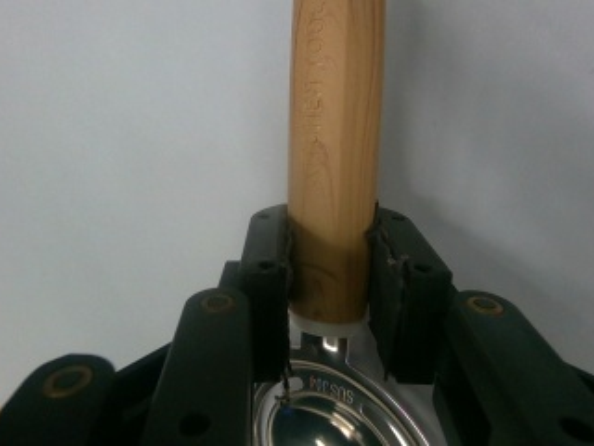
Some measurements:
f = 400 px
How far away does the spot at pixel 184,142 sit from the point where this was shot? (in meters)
~0.142 m
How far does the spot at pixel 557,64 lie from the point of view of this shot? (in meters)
~0.113 m
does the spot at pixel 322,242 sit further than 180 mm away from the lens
no
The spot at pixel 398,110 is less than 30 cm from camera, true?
yes
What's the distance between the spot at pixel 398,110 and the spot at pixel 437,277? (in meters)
~0.067 m
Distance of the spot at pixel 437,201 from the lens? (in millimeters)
~120 mm
